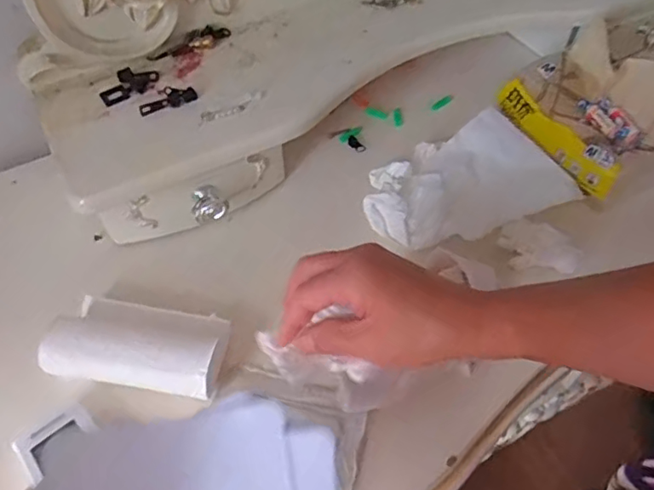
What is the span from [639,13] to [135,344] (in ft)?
2.063

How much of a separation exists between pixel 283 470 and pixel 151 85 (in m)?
0.361

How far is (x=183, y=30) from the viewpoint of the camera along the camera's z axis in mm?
525

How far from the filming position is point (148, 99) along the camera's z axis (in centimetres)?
48.7

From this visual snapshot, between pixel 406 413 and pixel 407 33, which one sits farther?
pixel 407 33

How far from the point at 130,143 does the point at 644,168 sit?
0.455 meters

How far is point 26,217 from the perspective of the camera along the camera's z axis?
0.541 metres

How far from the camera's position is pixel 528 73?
56.7 centimetres

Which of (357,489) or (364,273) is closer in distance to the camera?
(364,273)

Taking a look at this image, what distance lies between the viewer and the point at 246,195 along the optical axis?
1.740 ft

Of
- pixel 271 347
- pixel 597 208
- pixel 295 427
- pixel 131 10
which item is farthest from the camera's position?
pixel 597 208

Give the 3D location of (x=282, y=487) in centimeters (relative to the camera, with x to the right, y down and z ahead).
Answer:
(-2.3, 12.3, 28.5)

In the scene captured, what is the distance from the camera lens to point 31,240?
0.524 m

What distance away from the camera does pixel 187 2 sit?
508mm

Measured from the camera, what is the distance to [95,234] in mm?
524

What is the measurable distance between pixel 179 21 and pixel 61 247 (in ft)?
0.770

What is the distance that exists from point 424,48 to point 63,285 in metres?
0.413

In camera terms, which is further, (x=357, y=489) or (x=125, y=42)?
(x=125, y=42)

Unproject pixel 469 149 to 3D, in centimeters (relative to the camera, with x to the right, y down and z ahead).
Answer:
(13.8, -9.3, 54.2)

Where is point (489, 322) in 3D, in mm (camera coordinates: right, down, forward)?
(87, 42, 302)

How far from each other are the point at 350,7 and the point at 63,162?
0.321 m

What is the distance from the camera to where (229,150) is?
48.1cm

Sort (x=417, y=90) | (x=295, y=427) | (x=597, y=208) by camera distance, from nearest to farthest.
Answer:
(x=295, y=427), (x=597, y=208), (x=417, y=90)
